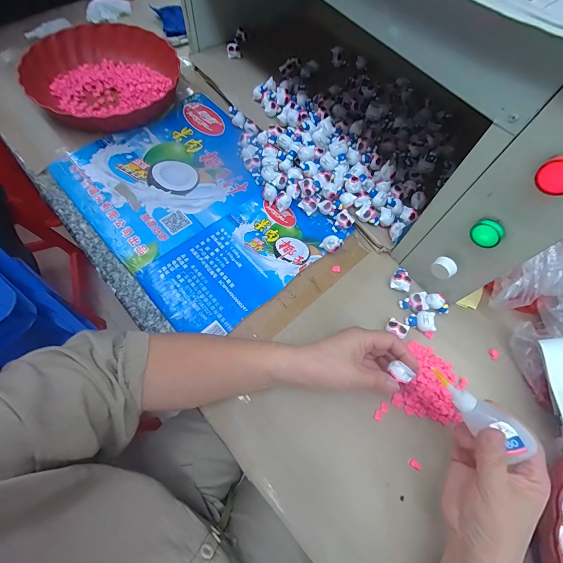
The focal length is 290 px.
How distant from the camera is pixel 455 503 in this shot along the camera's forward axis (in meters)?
0.26

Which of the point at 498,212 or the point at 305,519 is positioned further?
the point at 305,519

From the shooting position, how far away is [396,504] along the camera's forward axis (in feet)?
1.01

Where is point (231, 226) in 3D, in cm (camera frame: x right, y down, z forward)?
(-7.4, -8.0, 43.3)

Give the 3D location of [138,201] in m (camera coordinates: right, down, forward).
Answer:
(-0.214, -0.119, 0.441)

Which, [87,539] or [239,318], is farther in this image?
[239,318]

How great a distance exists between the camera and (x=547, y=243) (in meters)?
0.26

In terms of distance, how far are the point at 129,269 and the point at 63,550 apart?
295mm

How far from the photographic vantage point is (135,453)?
438 millimetres

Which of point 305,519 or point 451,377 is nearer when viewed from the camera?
point 305,519

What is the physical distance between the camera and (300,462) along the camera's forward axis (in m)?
0.33

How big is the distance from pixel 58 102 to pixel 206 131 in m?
0.25

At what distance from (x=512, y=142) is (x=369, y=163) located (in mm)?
229

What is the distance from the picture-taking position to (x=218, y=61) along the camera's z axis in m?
0.58

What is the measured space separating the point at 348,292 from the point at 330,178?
0.18 metres

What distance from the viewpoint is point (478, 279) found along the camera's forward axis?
1.119ft

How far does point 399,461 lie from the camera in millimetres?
324

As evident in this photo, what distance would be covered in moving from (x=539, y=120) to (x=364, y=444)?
34.0 cm

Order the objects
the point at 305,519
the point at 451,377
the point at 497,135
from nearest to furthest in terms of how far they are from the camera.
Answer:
the point at 497,135
the point at 305,519
the point at 451,377

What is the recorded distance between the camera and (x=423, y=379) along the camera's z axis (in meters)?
0.35

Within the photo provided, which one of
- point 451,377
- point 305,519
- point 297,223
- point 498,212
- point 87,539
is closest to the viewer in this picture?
point 87,539

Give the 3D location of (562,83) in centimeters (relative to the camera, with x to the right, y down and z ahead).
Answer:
(19.1, -13.5, 20.1)

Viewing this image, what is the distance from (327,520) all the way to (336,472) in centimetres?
4.5
